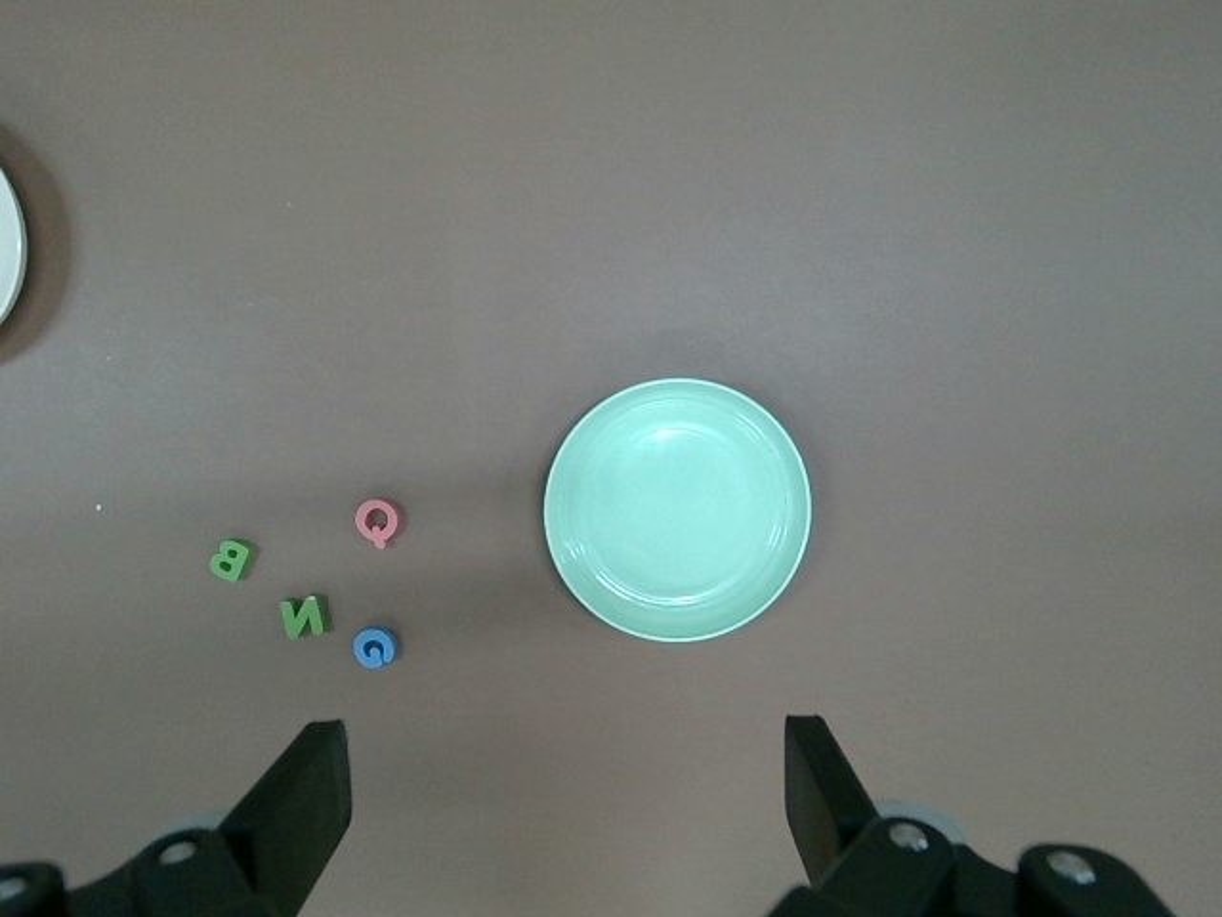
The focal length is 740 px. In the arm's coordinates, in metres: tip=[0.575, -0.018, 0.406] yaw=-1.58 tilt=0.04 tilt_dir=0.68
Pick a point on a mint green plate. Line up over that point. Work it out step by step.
Mint green plate: at (676, 501)
Spot straight below the gripper: (610, 493)
Error right in the image: about 0.052 m
Error up in the image: about -0.007 m
Image right, in the arm's axes = (cos(yaw), sin(yaw)) = (cos(-1.58), sin(-1.58)) = (-0.009, -1.000)
Image up, in the arm's axes = (-sin(yaw), cos(yaw)) = (1.000, -0.009)
Move = error right * image right + error up * image up = 0.052 * (-0.009, -1.000) + (-0.007) * (1.000, -0.009) = (-0.007, -0.052) m
New position = tip + move = (0.575, -0.018) + (-0.007, -0.052) = (0.568, -0.070) m
Length of the move = sqrt((-0.007)^2 + (-0.052)^2) = 0.052 m
Already lined up (within 0.02 m)? 0.052 >= 0.02, so no
